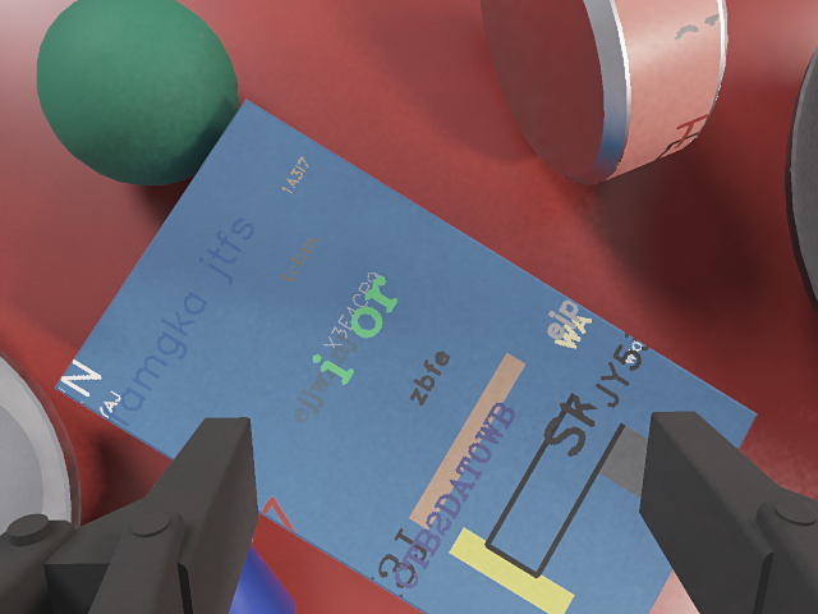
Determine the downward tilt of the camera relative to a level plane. 85 deg.
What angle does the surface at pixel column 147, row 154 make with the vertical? 27 deg.
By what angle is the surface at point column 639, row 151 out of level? 73 deg.
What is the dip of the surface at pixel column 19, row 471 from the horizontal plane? 0 deg.
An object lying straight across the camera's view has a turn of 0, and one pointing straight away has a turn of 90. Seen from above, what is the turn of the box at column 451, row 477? 31 deg.
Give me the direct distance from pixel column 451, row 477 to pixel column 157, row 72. 13 centimetres.
